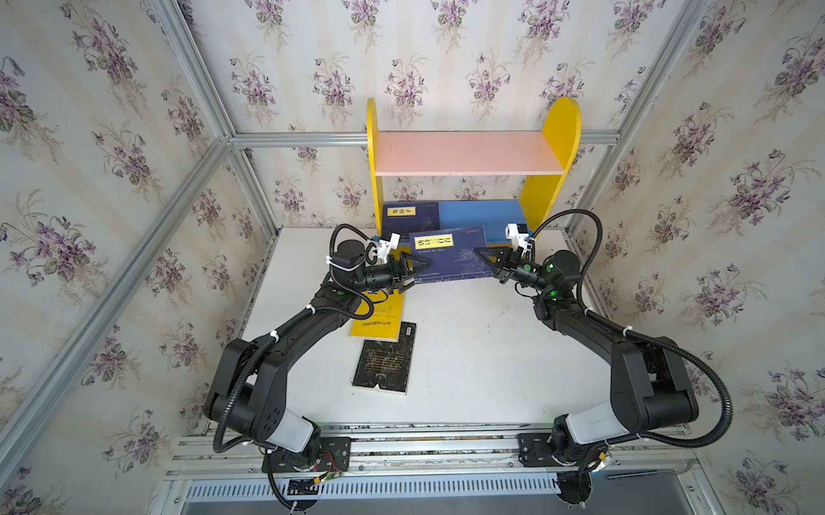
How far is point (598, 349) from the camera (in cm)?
54.2
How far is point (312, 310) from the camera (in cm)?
56.2
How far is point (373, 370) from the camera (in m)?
0.857
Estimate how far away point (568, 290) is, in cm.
66.6
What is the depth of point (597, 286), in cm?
113.5
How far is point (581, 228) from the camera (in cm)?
124.9
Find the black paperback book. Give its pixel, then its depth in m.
(383, 365), 0.866 m
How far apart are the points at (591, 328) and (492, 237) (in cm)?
30.9
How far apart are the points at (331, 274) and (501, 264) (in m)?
0.383
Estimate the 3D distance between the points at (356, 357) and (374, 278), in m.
0.319
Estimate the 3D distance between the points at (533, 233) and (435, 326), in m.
0.405
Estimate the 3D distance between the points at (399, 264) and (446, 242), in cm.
14.1
